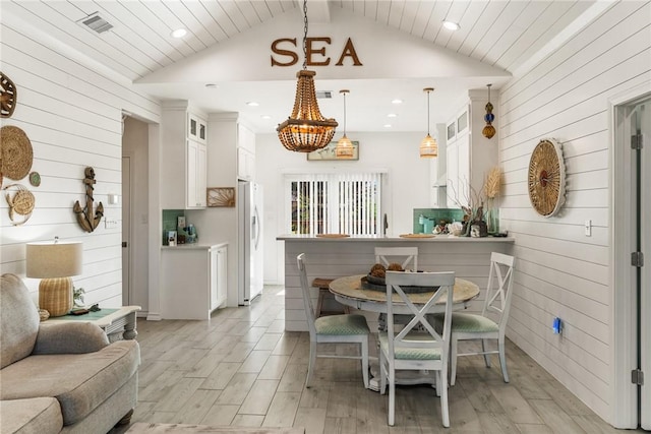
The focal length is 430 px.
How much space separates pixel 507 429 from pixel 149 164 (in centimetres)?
472

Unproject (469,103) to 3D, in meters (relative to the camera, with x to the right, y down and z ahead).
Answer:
(1.64, -1.30, 4.93)

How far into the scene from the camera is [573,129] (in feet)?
10.5

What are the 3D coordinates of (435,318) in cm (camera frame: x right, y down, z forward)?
(91, 84, 357)

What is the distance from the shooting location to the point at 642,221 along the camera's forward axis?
269 centimetres

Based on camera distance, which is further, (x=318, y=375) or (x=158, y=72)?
(x=158, y=72)

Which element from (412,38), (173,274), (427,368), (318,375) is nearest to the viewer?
(427,368)

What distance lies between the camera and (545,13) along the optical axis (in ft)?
10.5

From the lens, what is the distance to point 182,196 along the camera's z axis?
5371mm

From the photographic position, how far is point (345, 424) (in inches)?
107

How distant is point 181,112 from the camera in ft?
17.6

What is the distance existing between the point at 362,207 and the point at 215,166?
2880 mm

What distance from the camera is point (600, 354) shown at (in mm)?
2850

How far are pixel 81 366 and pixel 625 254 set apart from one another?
3306mm

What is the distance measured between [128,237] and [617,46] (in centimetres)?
531

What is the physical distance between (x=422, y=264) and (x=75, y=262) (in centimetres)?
336

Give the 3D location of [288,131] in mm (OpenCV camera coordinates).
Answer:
(-260, -599, 3027)

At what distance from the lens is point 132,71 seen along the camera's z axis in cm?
445

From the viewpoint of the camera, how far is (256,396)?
3.13 meters

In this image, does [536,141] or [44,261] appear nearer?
[44,261]

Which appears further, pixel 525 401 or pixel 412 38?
pixel 412 38

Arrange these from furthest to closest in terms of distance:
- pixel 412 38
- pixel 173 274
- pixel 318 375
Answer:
1. pixel 173 274
2. pixel 412 38
3. pixel 318 375

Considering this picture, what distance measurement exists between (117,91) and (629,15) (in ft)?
14.4
